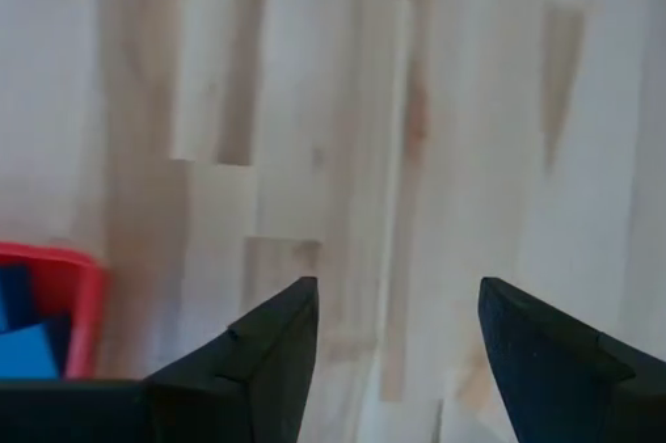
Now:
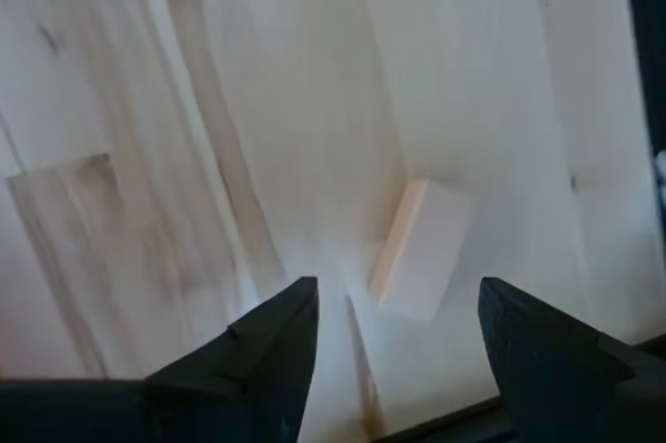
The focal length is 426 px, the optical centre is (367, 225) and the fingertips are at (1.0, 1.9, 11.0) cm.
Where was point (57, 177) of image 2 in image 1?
[278, 247]
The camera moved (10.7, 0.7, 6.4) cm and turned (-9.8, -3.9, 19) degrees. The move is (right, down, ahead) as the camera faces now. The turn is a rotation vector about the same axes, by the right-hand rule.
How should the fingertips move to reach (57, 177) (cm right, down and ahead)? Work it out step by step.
Same point in image 1: (278, 247)
Lens distortion: small
Corrected for the turn = (278, 247) rotated by (9.8, 3.9, -19) degrees = (307, 198)
Disparity in x = 307 - 57 = 250 px
Pixels from centre = 307 - 367 = -60 px
Depth = (focal length * move right - pixels from centre * move ahead) / disparity = (426 * 10.7 - (-60) * 6.4) / 250 = (4558.2 - (-384)) / 250 = 4942.2 / 250 = 19.8 cm
Right of the camera ≈ -14.6 cm
Down from the camera ≈ -2.3 cm
Offset = (right, down, depth) - fingertips = (-14.6, -2.3, 19.8) - (1.0, 1.9, 11.0) = (-15.6, -4.2, 8.8) cm
Would the fingertips close on that exact spot? no
